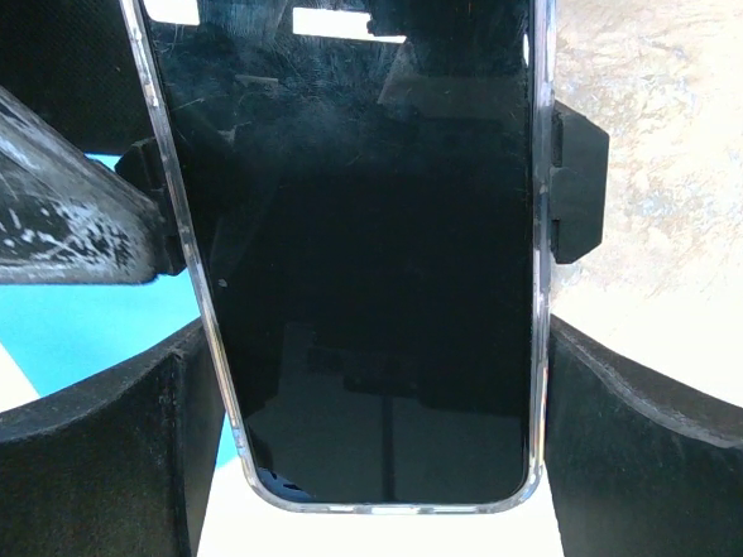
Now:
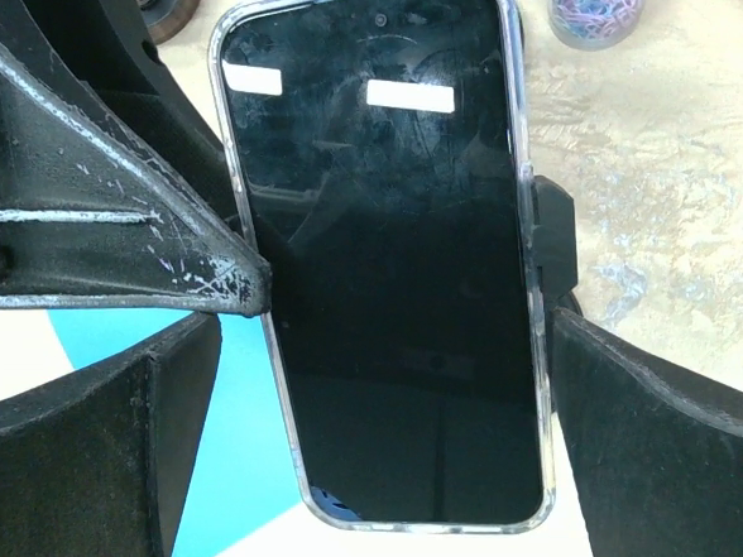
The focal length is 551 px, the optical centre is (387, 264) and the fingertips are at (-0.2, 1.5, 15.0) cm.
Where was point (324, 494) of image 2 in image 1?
[273, 475]
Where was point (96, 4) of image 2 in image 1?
out of view
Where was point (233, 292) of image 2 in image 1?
[104, 253]
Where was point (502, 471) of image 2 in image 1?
[473, 448]
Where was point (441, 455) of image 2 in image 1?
[394, 433]
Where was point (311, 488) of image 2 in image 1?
[258, 469]
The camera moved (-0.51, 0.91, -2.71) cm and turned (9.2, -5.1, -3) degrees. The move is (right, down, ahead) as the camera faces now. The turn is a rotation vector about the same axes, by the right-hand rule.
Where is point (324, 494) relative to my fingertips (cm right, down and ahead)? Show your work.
In image 1: (273, 475)
Lens distortion: small
Without the rotation = (273, 475) rotated by (-9.2, 5.1, 3) degrees = (303, 574)
Shift in y = 574 - 494 = 80 px
Pixels from centre = 574 - 264 = 310 px
Depth = (focal length × move down - pixels from centre × move ahead) / shift = (551 × 0.91 - 310 × (-2.71)) / 80 = (501.41 - (-840.1)) / 80 = 1341.51 / 80 = 16.8 cm
Right of the camera = (x - centre x) × depth / focal length = (324 - 387) × 16.8 / 551 = -1.9 cm
Down from the camera = (y - centre y) × depth / focal length = (494 - 264) × 16.8 / 551 = 7.0 cm
From the fingertips = (right, down, depth) - fingertips = (-1.9, 7.0, 16.8) - (-0.2, 1.5, 15.0) = (-1.7, 5.5, 1.8) cm
Would the fingertips close on that exact spot? no
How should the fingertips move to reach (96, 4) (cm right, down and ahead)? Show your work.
In image 1: out of view, so can't triangulate
Depth ≈ 15.0 cm
Right of the camera = (x - centre x) × depth / focal length = (96 - 387) × 15.0 / 551 = -7.9 cm
Down from the camera = (y - centre y) × depth / focal length = (4 - 264) × 15.0 / 551 = -7.1 cm
From the fingertips = (right, down, depth) - fingertips = (-7.9, -7.1, 15.0) - (-0.2, 1.5, 15.0) = (-7.7, -8.6, 0.0) cm
Would the fingertips close on that exact spot? no
